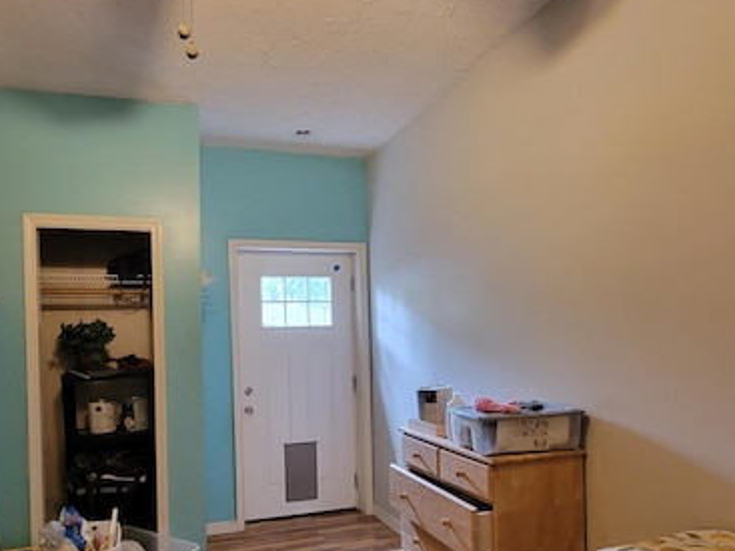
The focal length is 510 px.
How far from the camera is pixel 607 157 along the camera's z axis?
6.63 ft

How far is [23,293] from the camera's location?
2.52m

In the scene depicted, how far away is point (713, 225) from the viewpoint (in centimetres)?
166

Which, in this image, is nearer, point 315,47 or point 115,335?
point 315,47

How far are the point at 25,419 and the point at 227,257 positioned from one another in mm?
1626

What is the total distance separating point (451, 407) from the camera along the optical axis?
2.07m

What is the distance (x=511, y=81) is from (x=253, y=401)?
2493 mm

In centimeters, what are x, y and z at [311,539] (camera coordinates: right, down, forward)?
(-38, 179, 315)

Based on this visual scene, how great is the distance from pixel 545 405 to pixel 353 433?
1.99 metres

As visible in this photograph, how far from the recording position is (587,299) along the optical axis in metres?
2.03

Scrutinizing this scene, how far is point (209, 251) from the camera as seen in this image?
3.47 m

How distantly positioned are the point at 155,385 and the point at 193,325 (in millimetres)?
406

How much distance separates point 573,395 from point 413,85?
5.92 feet

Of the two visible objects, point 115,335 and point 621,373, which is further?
point 115,335

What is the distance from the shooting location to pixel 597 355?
6.45 feet

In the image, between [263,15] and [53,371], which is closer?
[263,15]

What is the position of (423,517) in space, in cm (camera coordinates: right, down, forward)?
(24, 106, 210)

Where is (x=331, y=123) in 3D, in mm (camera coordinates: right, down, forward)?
(-253, -907, 3330)

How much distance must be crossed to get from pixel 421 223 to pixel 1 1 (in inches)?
88.4

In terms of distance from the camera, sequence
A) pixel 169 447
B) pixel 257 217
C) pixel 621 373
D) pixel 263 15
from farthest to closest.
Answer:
pixel 257 217 → pixel 169 447 → pixel 263 15 → pixel 621 373

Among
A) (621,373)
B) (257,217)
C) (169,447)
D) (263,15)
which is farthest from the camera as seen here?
(257,217)

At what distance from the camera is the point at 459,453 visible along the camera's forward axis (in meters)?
1.97

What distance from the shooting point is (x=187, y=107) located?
2946mm
